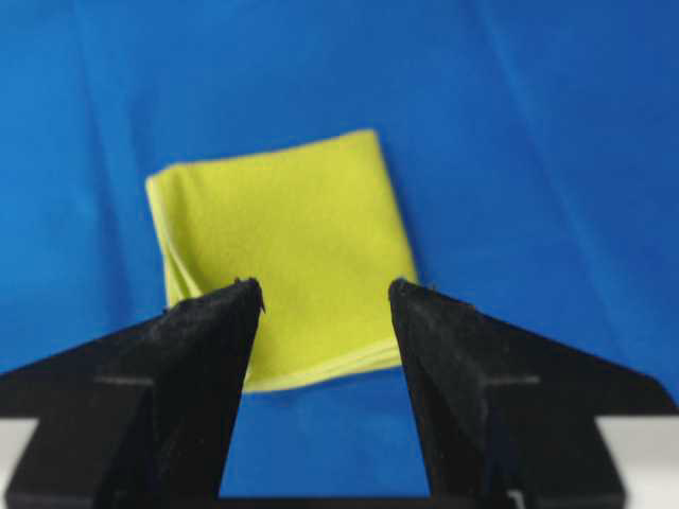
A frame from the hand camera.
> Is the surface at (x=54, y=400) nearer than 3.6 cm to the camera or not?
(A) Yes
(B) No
B
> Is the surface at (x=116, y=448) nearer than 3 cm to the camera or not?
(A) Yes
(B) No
B
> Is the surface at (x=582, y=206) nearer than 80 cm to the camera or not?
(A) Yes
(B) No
A
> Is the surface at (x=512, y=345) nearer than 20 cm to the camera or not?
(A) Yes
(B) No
A
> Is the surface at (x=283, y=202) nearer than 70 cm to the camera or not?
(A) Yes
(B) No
A
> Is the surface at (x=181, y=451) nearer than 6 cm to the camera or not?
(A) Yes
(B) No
B
